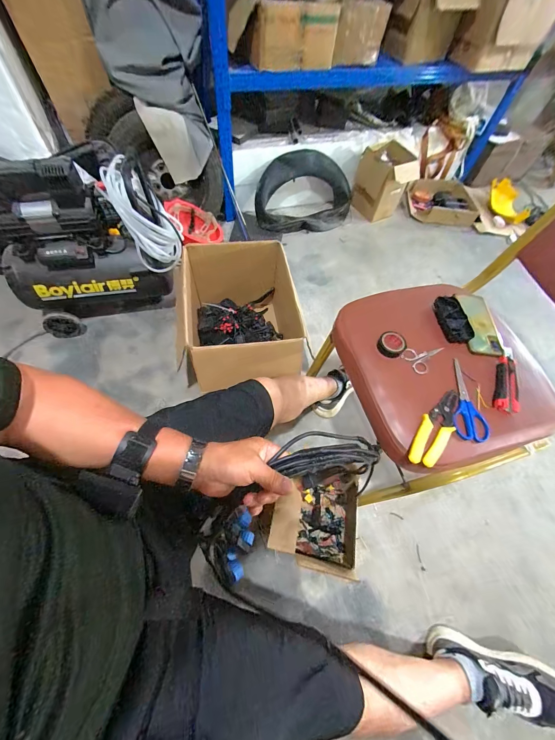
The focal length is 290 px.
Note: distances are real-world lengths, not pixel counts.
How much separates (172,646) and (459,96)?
7.250 ft

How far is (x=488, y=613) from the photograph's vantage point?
0.736 meters

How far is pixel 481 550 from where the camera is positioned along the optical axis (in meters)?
0.811

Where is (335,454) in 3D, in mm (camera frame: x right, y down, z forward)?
(78, 112, 383)

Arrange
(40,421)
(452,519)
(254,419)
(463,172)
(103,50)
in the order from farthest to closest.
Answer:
1. (463,172)
2. (103,50)
3. (452,519)
4. (254,419)
5. (40,421)

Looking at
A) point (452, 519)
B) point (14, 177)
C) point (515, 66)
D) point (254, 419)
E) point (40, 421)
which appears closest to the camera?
point (40, 421)

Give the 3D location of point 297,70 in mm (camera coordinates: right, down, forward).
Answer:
(72, -1076, 1030)

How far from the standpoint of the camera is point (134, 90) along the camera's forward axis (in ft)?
3.251

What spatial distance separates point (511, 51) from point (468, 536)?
1814 millimetres

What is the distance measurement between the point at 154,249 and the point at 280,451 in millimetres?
776

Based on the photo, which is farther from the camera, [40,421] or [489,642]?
[489,642]

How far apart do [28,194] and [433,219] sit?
1660 millimetres

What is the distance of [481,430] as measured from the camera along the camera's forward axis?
497mm

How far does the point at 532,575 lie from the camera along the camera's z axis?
782mm

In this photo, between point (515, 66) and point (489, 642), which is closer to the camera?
point (489, 642)

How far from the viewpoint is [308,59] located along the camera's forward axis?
3.310 ft

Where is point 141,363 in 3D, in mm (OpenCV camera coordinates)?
(-491, -23, 1033)

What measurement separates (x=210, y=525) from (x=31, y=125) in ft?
4.365

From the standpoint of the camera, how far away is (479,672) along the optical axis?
0.576 metres

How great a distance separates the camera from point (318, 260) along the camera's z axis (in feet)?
4.375

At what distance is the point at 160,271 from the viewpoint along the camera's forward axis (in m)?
0.930

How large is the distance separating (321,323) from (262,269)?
335 millimetres

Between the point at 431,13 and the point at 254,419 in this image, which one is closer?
the point at 254,419
